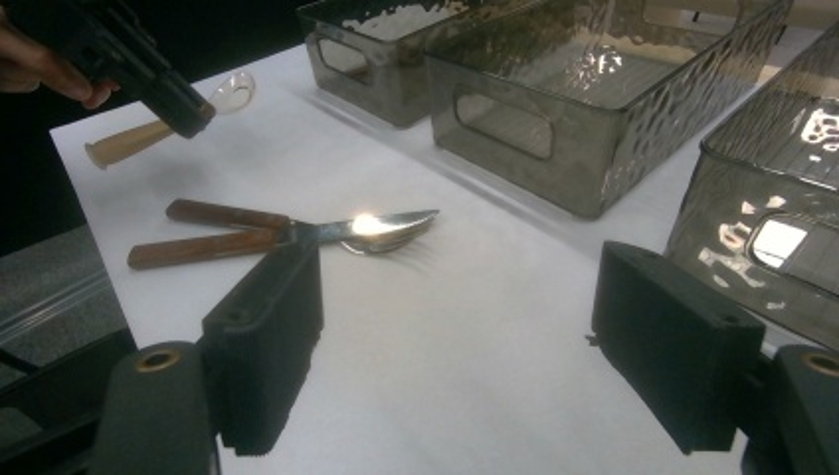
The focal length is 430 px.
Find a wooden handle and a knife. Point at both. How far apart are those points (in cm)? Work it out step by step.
Wooden handle: pixel (167, 252), depth ≈ 27.8 cm
Knife: pixel (272, 230), depth ≈ 28.1 cm
Offset in the image plane ≈ 6.9 cm
Depth offset = 28.1 - 27.8 = 0.3 cm
Total distance = √(offset in the image plane² + depth offset²) = √(6.9² + 0.3²) = 6.9 cm
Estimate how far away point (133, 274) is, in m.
0.279
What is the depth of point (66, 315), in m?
1.106
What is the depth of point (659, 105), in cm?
24.9
